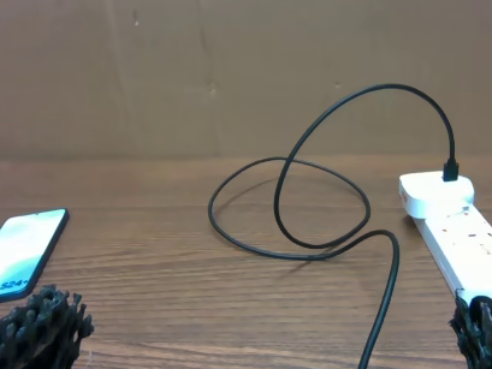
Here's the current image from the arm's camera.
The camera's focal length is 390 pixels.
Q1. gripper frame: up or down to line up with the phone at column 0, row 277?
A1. down

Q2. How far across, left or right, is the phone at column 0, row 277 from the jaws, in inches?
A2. left 11.0 inches

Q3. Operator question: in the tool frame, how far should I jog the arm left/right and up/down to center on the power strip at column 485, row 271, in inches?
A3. right 6.8 inches, down 5.5 inches

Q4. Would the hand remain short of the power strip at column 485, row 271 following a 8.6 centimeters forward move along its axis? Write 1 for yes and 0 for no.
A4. 1

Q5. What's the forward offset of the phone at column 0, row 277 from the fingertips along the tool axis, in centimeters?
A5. about 23.5 centimeters

